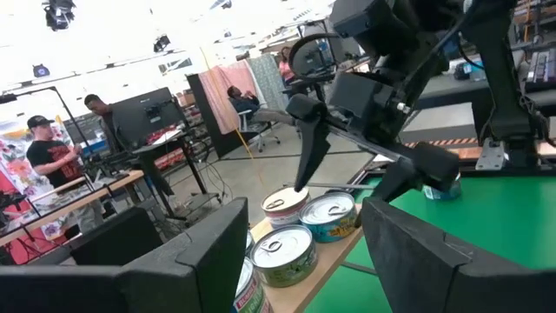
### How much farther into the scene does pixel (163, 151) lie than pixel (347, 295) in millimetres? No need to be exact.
2654mm.

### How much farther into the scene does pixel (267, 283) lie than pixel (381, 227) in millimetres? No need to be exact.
261mm.

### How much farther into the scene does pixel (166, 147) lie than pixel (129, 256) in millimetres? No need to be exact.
817mm.

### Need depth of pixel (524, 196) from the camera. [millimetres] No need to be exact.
548mm.

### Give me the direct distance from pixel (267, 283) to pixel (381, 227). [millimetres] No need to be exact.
298mm.

